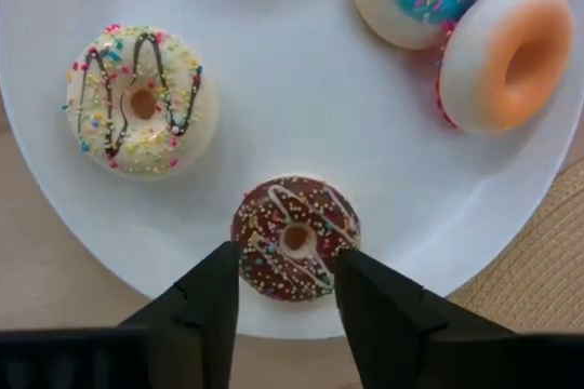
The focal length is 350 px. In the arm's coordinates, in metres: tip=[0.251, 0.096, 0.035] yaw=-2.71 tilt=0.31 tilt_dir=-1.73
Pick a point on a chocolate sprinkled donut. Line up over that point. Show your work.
Chocolate sprinkled donut: at (295, 222)
Going straight down, the gripper lands at: (284, 251)
Offset right in the picture ≈ 0.004 m
Offset up in the picture ≈ 0.010 m
Picture right, in the arm's axes = (cos(yaw), sin(yaw)) = (cos(-2.71), sin(-2.71)) = (-0.908, -0.418)
Picture up, in the arm's axes = (-sin(yaw), cos(yaw)) = (0.418, -0.908)
Move = offset right × picture right + offset up × picture up = 0.004 × (-0.908, -0.418) + 0.010 × (0.418, -0.908) = (0.001, -0.011) m
Target = tip + move = (0.251, 0.096) + (0.001, -0.011) = (0.252, 0.085) m
Distance to move = √(0.001² + (-0.011)²) = 0.011 m
Lined up before moving (within 0.02 m)? 0.011 < 0.02, so yes
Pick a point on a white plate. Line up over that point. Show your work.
White plate: at (329, 117)
Going straight down, the gripper lands at: (284, 251)
Offset right in the picture ≈ 0.022 m
Offset up in the picture ≈ 0.047 m
Picture right, in the arm's axes = (cos(yaw), sin(yaw)) = (cos(-2.71), sin(-2.71)) = (-0.908, -0.418)
Picture up, in the arm's axes = (-sin(yaw), cos(yaw)) = (0.418, -0.908)
Move = offset right × picture right + offset up × picture up = 0.022 × (-0.908, -0.418) + 0.047 × (0.418, -0.908) = (0.000, -0.052) m
Target = tip + move = (0.251, 0.096) + (0.000, -0.052) = (0.251, 0.044) m
Distance to move = √(0.000² + (-0.052)²) = 0.052 m
Lined up before moving (within 0.02 m)? 0.052 ≥ 0.02, so no
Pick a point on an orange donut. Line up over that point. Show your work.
Orange donut: at (507, 52)
Going straight down, the gripper lands at: (284, 251)
Offset right in the picture ≈ 0.068 m
Offset up in the picture ≈ 0.064 m
Picture right, in the arm's axes = (cos(yaw), sin(yaw)) = (cos(-2.71), sin(-2.71)) = (-0.908, -0.418)
Picture up, in the arm's axes = (-sin(yaw), cos(yaw)) = (0.418, -0.908)
Move = offset right × picture right + offset up × picture up = 0.068 × (-0.908, -0.418) + 0.064 × (0.418, -0.908) = (-0.035, -0.087) m
Target = tip + move = (0.251, 0.096) + (-0.035, -0.087) = (0.216, 0.009) m
Distance to move = √((-0.035)² + (-0.087)²) = 0.094 m
Lined up before moving (within 0.02 m)? 0.094 ≥ 0.02, so no
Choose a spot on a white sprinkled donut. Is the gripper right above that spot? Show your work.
White sprinkled donut: at (140, 107)
Going straight down, the gripper lands at: (284, 251)
Offset right in the picture ≈ -0.046 m
Offset up in the picture ≈ 0.048 m
Picture right, in the arm's axes = (cos(yaw), sin(yaw)) = (cos(-2.71), sin(-2.71)) = (-0.908, -0.418)
Picture up, in the arm's axes = (-sin(yaw), cos(yaw)) = (0.418, -0.908)
Move = offset right × picture right + offset up × picture up = -0.046 × (-0.908, -0.418) + 0.048 × (0.418, -0.908) = (0.062, -0.024) m
Target = tip + move = (0.251, 0.096) + (0.062, -0.024) = (0.313, 0.072) m
Distance to move = √(0.062² + (-0.024)²) = 0.066 m
Lined up (within 0.02 m)? 0.066 ≥ 0.02, so no
